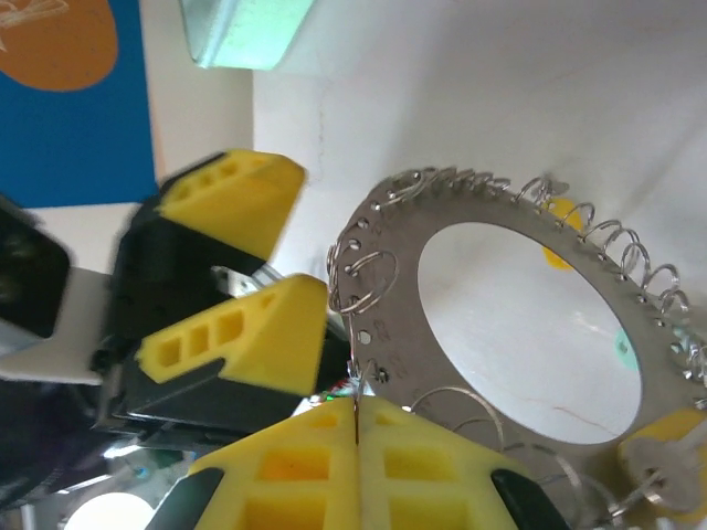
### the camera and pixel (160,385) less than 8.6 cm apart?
no

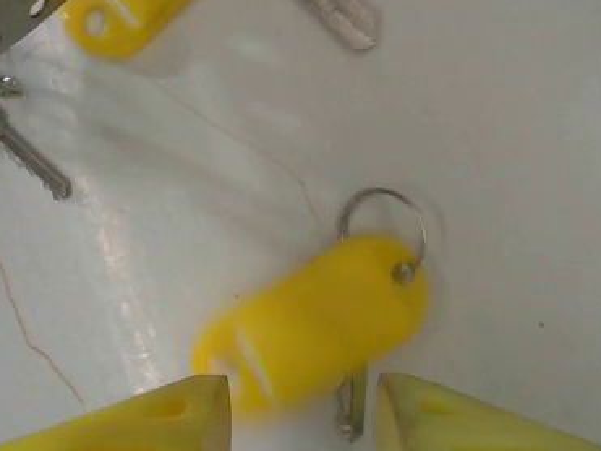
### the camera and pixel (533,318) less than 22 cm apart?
yes

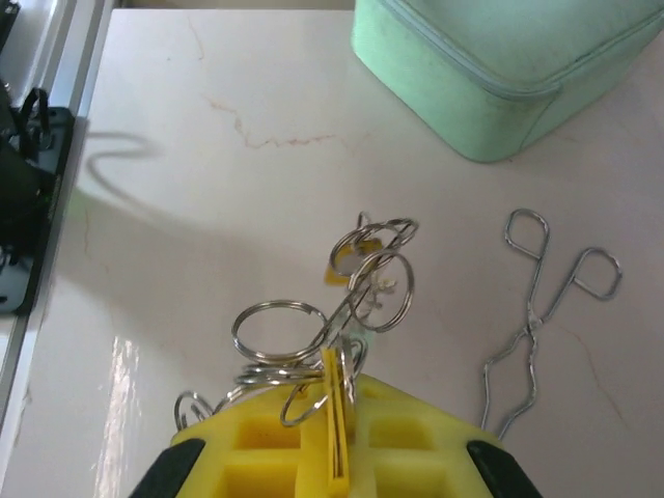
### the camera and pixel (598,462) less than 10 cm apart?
no

